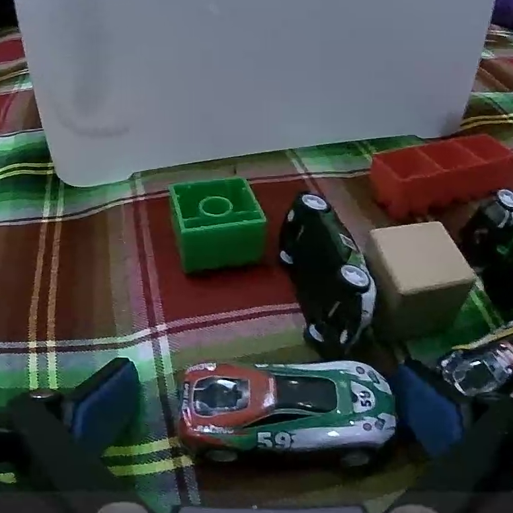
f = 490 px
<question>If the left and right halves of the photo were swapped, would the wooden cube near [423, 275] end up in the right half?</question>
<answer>No</answer>
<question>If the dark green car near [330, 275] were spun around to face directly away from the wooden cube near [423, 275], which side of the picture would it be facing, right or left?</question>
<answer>Left</answer>
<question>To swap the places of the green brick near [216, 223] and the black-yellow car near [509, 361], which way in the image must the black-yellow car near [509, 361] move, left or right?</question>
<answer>Left</answer>
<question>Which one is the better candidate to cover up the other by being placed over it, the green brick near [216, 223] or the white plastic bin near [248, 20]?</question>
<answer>The white plastic bin</answer>
